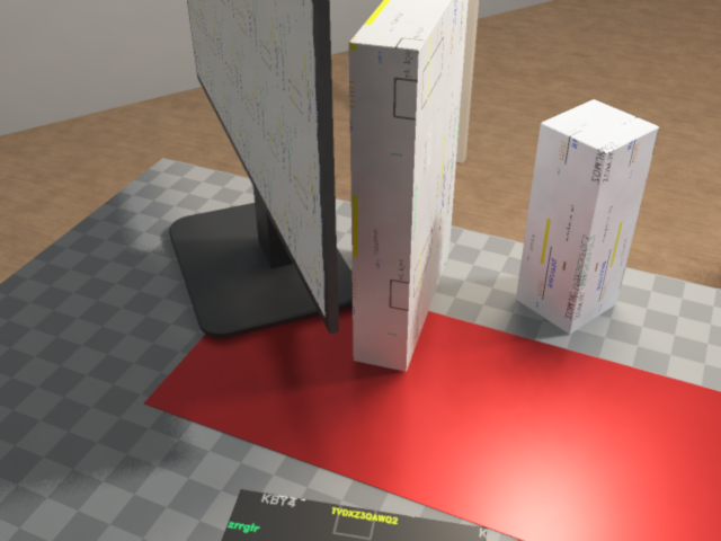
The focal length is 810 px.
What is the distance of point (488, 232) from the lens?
227.4cm

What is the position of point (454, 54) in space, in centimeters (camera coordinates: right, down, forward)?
(8.3, -18.9, 70.8)

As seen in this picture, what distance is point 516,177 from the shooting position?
2515mm

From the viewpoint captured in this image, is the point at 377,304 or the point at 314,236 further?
the point at 377,304

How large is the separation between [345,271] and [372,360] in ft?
0.45

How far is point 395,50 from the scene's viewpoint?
1.862ft

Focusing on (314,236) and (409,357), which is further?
(409,357)

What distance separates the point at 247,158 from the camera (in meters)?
0.80

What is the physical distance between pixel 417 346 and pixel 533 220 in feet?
0.54

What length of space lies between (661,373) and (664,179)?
190.8 centimetres

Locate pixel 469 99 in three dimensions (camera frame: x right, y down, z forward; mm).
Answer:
(332, -521, 2461)

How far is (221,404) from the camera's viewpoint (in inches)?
28.35

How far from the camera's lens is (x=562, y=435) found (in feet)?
2.26

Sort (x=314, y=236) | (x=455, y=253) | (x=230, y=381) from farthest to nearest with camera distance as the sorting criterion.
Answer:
(x=455, y=253) → (x=230, y=381) → (x=314, y=236)

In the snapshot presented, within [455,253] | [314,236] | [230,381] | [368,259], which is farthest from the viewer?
[455,253]

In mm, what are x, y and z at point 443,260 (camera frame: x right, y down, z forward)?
(89, -10, 863)

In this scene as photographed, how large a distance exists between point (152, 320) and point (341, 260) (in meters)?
0.21

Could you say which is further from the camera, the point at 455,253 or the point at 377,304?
the point at 455,253

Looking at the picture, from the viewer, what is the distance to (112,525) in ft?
2.04

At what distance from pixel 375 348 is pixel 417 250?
10.8 cm

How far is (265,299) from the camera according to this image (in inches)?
32.36

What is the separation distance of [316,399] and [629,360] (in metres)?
0.30

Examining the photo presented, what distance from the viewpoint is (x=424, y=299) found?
78.0cm
